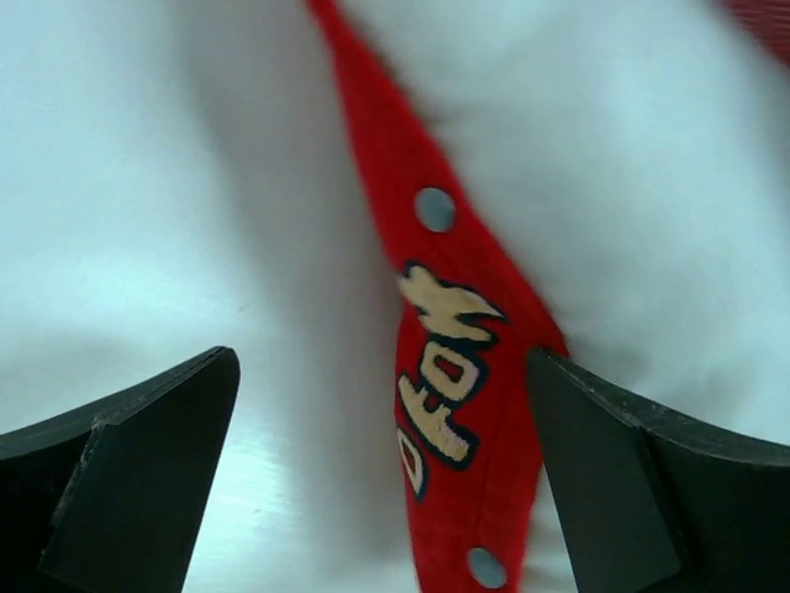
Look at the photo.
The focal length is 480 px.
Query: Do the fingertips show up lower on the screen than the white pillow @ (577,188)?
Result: yes
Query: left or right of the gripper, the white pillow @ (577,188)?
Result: right
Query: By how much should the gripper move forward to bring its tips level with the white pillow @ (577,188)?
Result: 39 mm
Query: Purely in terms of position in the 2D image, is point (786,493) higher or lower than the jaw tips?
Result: lower
